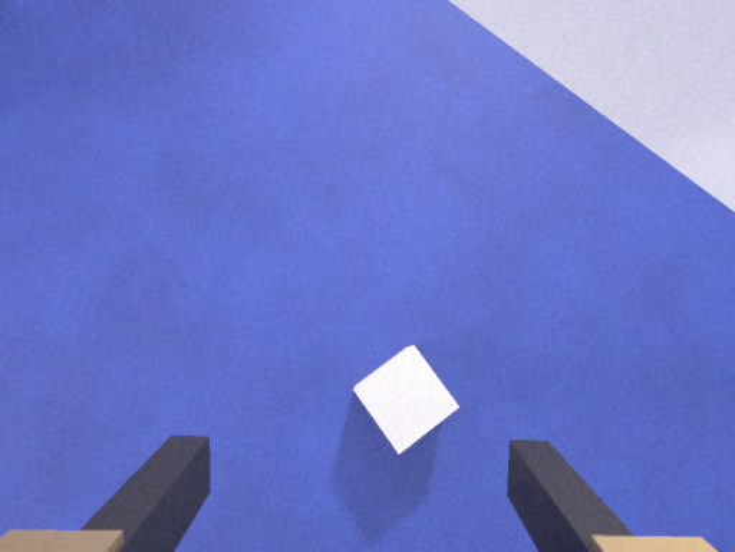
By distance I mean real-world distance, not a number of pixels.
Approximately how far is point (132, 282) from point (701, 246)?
0.26 meters

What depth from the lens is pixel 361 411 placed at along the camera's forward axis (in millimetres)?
195

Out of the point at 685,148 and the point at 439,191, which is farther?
the point at 685,148

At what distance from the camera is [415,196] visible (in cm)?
21.3

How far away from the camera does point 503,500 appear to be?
0.19 m

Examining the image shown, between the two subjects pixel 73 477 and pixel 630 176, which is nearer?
pixel 73 477

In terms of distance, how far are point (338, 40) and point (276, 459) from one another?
7.74 inches

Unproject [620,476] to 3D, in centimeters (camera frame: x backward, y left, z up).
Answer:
(-19.2, -10.6, -8.4)

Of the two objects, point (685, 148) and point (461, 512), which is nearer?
point (461, 512)

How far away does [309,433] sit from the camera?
0.19 metres

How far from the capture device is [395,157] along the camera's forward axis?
0.22 metres

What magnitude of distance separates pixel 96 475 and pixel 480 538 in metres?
0.16

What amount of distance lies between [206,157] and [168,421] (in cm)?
11.9

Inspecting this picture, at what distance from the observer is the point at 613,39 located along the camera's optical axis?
1.16m

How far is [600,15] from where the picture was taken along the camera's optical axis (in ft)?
3.85

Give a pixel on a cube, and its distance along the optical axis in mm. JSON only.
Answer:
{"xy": [405, 398], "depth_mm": 169}

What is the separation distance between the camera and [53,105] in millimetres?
218

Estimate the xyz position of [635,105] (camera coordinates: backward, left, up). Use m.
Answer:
(-1.129, -0.658, 0.418)
